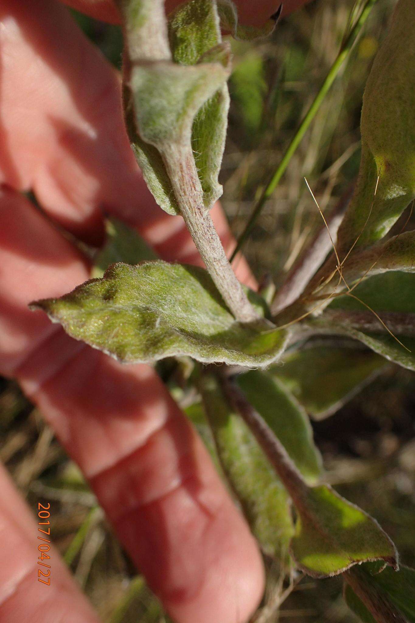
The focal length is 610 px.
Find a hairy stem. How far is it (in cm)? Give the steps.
Position in the image: (204, 230)
Endpoints: (169, 146), (244, 321)
Span in the image = √((244 - 169)² + (321 - 146)²) = 190 px
Real span ≈ 3.2 cm
Depth = focal length × real span / span in the image = 610 × 3.2 / 190 = 10.3 cm
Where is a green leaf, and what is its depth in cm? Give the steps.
Position in the image: (162, 317)
Endpoints: (33, 304), (285, 338)
Span in the image = √((285 - 33)² + (338 - 304)²) = 254 px
Real span ≈ 4.3 cm
Depth = focal length × real span / span in the image = 610 × 4.3 / 254 = 10.3 cm
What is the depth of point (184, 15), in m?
0.095
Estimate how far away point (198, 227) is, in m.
0.103
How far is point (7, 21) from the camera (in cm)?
14.9
